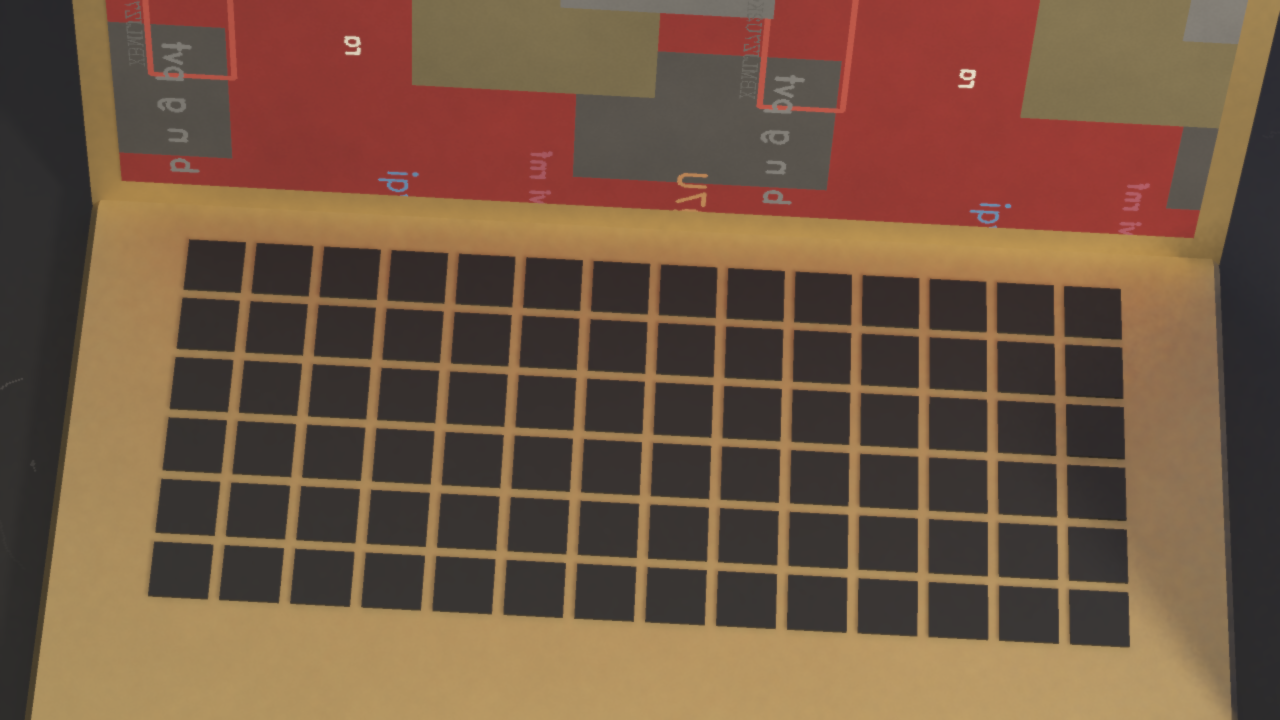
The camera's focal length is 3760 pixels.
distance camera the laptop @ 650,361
104.4 centimeters.
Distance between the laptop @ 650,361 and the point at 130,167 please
15.6 centimeters.
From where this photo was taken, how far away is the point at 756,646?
100.3 centimeters.
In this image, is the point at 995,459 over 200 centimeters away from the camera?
Nope.
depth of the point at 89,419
102.9 centimeters.
